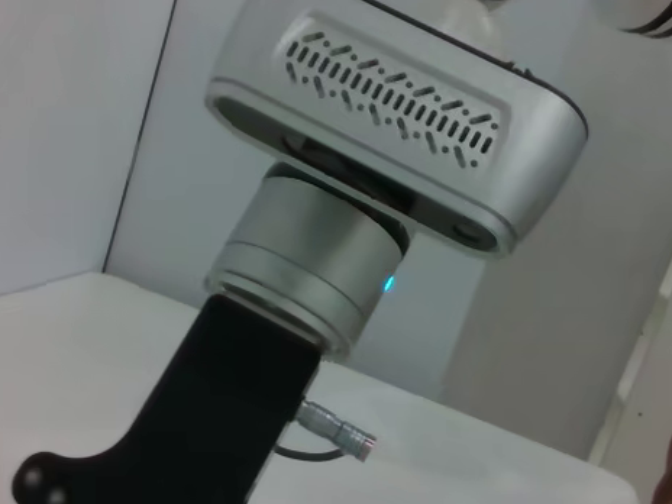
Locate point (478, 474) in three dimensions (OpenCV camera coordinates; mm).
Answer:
(117, 183, 726)

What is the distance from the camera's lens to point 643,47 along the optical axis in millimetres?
1691

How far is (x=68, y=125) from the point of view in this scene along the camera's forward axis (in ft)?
2.519

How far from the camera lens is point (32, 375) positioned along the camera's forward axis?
63.4 cm

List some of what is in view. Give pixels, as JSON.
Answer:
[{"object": "silver vented housing", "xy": [396, 103]}]

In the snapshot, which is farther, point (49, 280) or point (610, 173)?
point (610, 173)

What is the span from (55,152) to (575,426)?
1.357 metres

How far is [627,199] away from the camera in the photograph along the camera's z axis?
1.741 metres

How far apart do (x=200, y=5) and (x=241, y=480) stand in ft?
2.281

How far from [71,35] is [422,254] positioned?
38.5 cm

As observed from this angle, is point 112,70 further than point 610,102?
No

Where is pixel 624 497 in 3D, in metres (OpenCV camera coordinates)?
(0.254, 0.217, 0.784)

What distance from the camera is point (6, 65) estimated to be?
2.128 ft

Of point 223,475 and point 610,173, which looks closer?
point 223,475

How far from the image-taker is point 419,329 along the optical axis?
0.891 meters

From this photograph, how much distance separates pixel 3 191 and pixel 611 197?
1.308m

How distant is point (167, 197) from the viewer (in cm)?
91.8

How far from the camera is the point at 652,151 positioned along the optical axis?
67.99 inches
